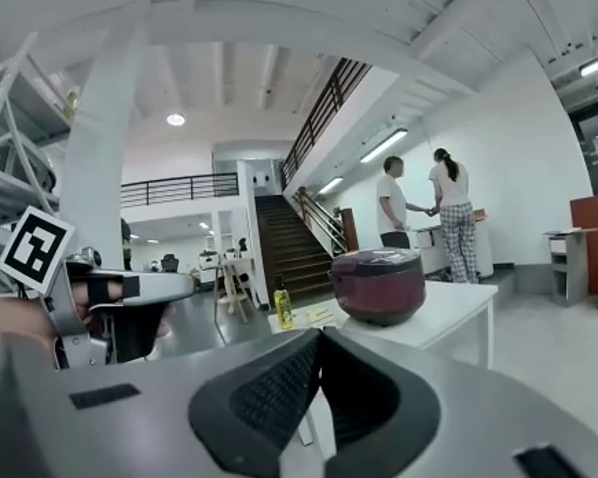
I need to know which is nearer the camera, the point at (260, 55) or the point at (496, 322).
point at (496, 322)
Work out how far the point at (397, 99) is from the camera's viewpoint. Give it in m. Digits only.
2.29
What's the camera's distance to the point at (172, 102)? Give it in m. Digits only.
5.71
Let me know the depth of the point at (178, 198). Give it in m. Digits only.
6.47
What distance is the point at (419, 50) from the camera at? Give it in m. Digits only.
1.32
what is distance between the point at (260, 55) and the point at (322, 127)
Give it in m. Digits only.
3.58
The point at (322, 127): less than 9 m from camera?
Yep.
